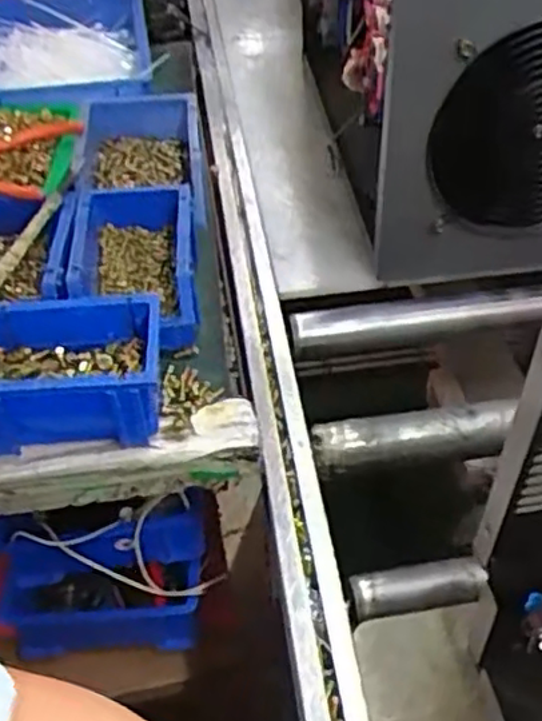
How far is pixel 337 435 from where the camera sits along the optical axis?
2.143ft

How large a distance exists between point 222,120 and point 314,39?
0.602 feet

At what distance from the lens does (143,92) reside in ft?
2.97

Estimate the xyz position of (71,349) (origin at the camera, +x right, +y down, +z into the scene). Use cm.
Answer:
(-16.1, -0.9, 63.8)

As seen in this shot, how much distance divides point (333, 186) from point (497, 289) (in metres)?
0.24

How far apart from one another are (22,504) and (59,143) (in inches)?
15.68

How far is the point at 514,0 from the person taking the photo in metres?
0.59

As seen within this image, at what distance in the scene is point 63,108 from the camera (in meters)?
0.87

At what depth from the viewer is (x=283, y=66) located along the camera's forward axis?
1.15 meters

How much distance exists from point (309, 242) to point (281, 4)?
0.70 metres

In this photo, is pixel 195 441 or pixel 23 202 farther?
pixel 23 202

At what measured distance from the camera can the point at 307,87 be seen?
3.568 feet

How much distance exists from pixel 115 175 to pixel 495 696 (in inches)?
24.43

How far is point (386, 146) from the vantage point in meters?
0.72

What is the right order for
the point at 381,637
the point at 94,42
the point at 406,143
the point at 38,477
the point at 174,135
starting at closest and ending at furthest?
1. the point at 381,637
2. the point at 38,477
3. the point at 406,143
4. the point at 174,135
5. the point at 94,42

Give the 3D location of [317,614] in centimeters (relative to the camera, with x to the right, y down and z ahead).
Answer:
(3.2, 17.8, 52.8)

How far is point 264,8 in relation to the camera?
1.34m

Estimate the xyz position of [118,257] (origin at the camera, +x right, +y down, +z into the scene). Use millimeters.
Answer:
(-144, -98, 749)

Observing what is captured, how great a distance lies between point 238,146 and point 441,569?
617 mm

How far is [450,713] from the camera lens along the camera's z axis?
46.0 cm

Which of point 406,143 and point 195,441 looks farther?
point 406,143

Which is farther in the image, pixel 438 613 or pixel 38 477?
pixel 38 477

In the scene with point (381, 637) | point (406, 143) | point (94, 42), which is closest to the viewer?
point (381, 637)
